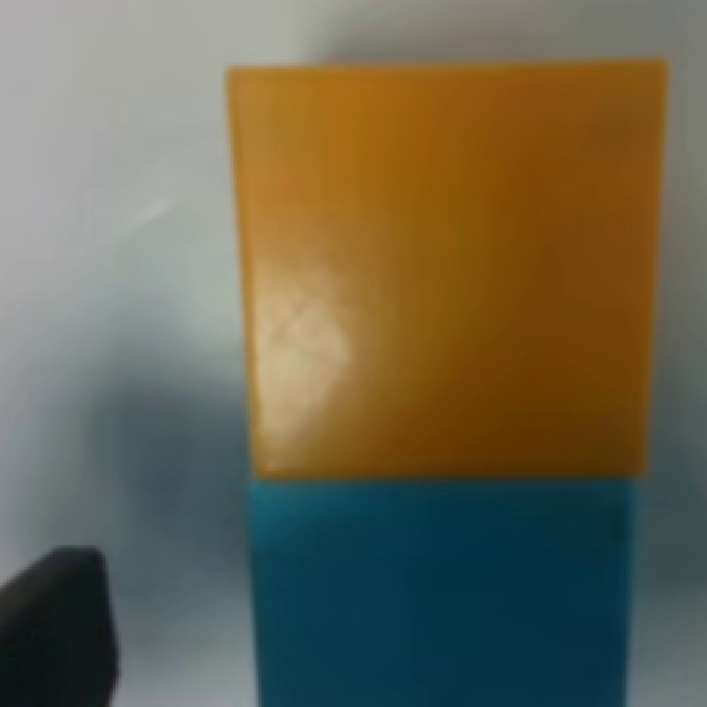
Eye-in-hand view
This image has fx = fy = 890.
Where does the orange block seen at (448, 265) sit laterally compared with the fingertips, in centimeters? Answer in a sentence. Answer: Relative to the jaws, the side-to-side position of the orange block seen at (448, 265) is 0.1 centimeters to the right.
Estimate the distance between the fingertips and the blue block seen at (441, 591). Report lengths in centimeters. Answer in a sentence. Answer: Measured at the fingertips, my distance to the blue block seen at (441, 591) is 1.7 centimeters.
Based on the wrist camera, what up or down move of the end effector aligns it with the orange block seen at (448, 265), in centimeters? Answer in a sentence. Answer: In the gripper's frame, the orange block seen at (448, 265) sits relative to its pointing line, up or down, at 4.6 centimeters up.
